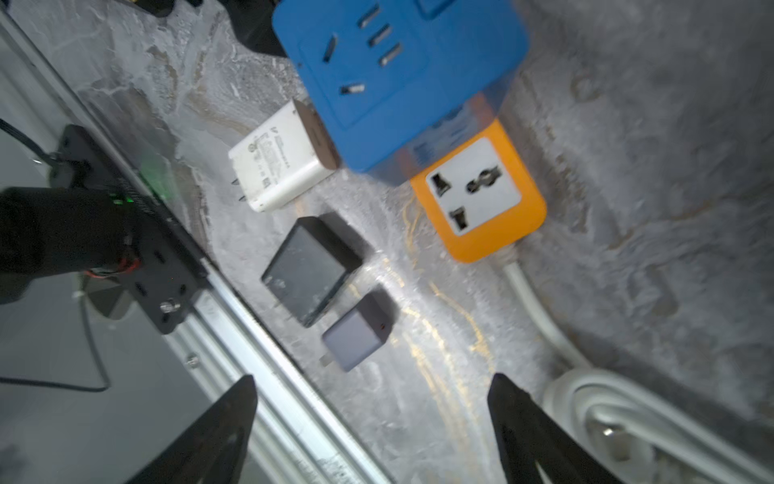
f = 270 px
Dragging both straight at the camera, does the blue cube adapter seen at [398, 76] reach it before the white plug seen at [280, 159]?
Options: yes | no
yes
If the gripper were lined up over the orange power strip seen at [477, 197] but meant to reach the small grey plug seen at [358, 331], which way should it shift in the image, left or right?
Options: left | right
left
After applying np.flipud to the image, which would appear lower, the orange power strip seen at [477, 197] or the blue cube adapter seen at [398, 76]?
Options: the blue cube adapter | the orange power strip
the blue cube adapter
With a barrier placed midway between the black plug seen at [312, 268] and the orange power strip seen at [477, 197], which side of it in the image, left or right, would the arm reach to grab the orange power strip seen at [477, 197]?
Options: left | right
right
If the aim is to nudge the blue cube adapter seen at [398, 76] so it ends up further from the white plug seen at [280, 159], should the gripper contact the blue cube adapter seen at [398, 76] on its right or left side from the camera's perspective?
Options: left | right
left
If the blue cube adapter seen at [398, 76] were picked up and set down right beside the orange power strip seen at [477, 197], would it have moved mostly toward the camera or away from the camera?
Options: away from the camera | toward the camera
away from the camera
